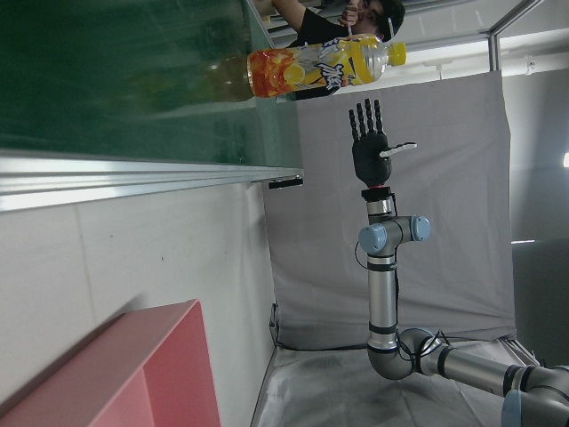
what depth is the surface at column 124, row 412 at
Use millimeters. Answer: Looks like 535 mm.
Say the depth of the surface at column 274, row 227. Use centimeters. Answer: 165.7 cm or so.
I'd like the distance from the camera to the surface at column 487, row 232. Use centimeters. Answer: Around 155.4 cm.
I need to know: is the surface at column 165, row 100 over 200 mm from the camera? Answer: Yes
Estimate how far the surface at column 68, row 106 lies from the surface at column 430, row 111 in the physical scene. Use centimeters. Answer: Looks like 153.2 cm.
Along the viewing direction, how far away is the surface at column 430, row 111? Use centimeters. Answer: 152.8 cm from the camera.
